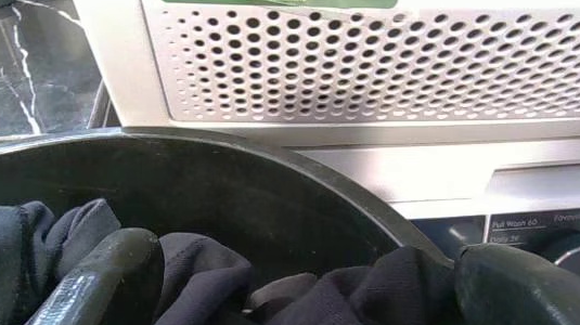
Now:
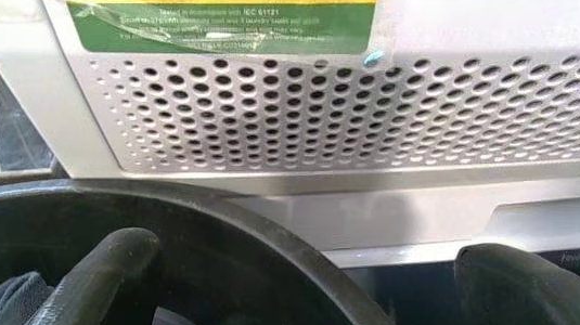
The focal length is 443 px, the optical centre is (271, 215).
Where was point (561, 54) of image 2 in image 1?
[557, 12]
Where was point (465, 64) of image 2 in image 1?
[477, 19]
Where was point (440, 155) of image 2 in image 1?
[451, 109]
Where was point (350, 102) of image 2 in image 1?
[378, 54]
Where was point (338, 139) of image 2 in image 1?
[364, 90]
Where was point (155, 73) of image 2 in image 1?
[216, 23]
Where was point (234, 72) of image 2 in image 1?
[284, 23]
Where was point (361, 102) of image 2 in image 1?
[387, 54]
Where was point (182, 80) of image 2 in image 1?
[239, 30]
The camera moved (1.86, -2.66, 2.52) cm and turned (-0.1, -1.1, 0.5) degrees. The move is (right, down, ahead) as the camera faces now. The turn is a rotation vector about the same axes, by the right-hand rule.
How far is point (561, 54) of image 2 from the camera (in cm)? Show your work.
In image 1: (557, 12)
Lens distortion: small
Corrected for the turn = (557, 12) rotated by (0.1, 1.1, -0.5) degrees = (568, 6)
Shift in y = 6 - 54 = -48 px
Pixels from centre = 6 - 215 = -209 px
Depth = (focal length * move down - pixels from centre * move ahead) / shift = (443 * (-2.66) - (-209) * 2.52) / (-48) = (-1178.38 - (-526.68)) / (-48) = -651.7 / (-48) = 13.6 cm
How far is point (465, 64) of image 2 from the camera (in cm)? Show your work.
In image 1: (477, 19)
Lens distortion: small
Corrected for the turn = (477, 19) rotated by (0.1, 1.1, -0.5) degrees = (486, 14)
Shift in y = 14 - 64 = -50 px
Pixels from centre = 14 - 215 = -201 px
Depth = (focal length * move down - pixels from centre * move ahead) / shift = (443 * (-2.66) - (-201) * 2.52) / (-50) = (-1178.38 - (-506.52)) / (-50) = -671.86 / (-50) = 13.4 cm
